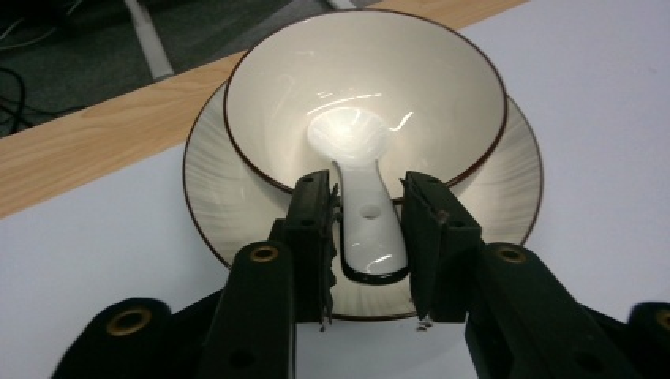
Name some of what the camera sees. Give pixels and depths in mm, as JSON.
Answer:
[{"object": "bowl", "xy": [427, 71], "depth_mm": 170}, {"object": "white spoon", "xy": [367, 221], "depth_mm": 99}, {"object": "saucer", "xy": [214, 196], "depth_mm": 169}]

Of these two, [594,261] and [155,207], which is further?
[155,207]

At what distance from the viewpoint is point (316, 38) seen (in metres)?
0.170

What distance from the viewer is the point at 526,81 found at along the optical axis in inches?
9.70

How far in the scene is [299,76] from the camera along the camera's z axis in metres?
0.172

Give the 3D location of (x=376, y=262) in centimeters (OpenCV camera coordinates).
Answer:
(1.1, 1.9, 9.0)

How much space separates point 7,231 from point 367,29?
22.5 cm

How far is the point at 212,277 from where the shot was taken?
173 mm

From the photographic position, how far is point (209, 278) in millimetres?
173

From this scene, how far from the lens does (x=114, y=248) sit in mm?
183

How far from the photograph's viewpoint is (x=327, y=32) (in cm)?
17.1

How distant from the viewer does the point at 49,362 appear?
0.504 feet

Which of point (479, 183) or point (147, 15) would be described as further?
point (147, 15)

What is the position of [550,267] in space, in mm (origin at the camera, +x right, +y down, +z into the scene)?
(109, 39, 172)

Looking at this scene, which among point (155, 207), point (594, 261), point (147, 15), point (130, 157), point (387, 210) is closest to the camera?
point (387, 210)

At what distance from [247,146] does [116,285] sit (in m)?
0.104

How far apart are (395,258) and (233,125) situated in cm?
8.3

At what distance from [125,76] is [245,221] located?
4.352ft
